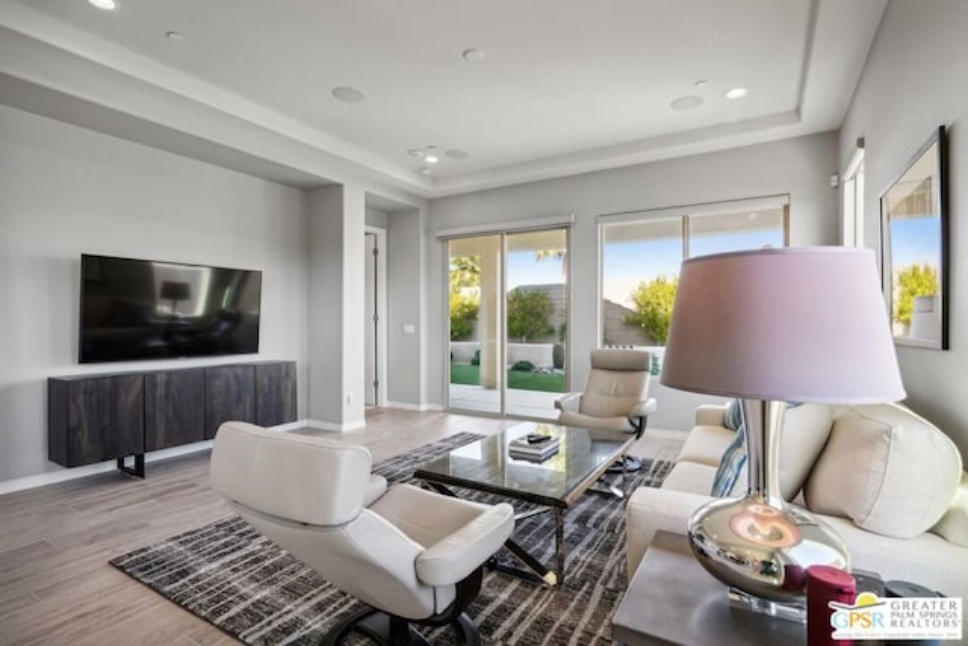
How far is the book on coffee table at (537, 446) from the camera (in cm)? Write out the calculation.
Edge pixels: (508, 447), (559, 447)
Real span ≈ 30.7 cm
Span in pixels = 559 − 508 = 51 px
Focal length ≈ 480 px
Distance from the camera = focal length × real span / span in pixels = 480 × 30.7 / 51 = 288.9 cm
